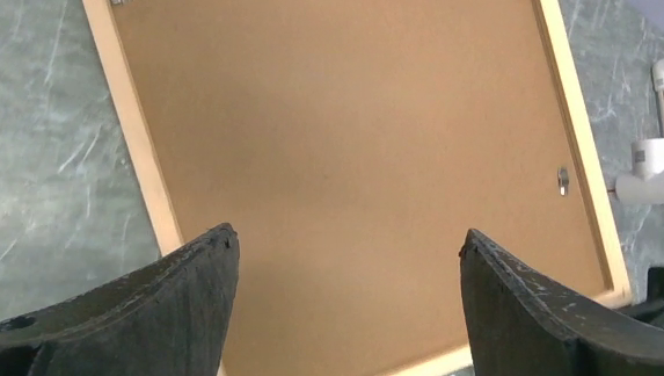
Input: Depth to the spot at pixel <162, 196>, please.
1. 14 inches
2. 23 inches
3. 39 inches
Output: 1.
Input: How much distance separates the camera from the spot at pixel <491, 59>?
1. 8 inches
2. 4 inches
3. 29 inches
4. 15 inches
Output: 4.
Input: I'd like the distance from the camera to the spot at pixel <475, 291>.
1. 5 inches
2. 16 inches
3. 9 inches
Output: 1.
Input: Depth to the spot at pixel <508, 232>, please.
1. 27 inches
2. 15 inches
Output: 2.
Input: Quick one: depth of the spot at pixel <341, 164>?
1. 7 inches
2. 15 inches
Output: 2.
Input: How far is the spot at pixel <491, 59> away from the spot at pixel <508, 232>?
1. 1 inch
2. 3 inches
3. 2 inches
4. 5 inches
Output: 4.
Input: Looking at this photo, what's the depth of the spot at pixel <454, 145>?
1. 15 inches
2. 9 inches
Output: 1.
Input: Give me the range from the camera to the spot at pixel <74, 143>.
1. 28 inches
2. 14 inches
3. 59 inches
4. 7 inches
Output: 2.
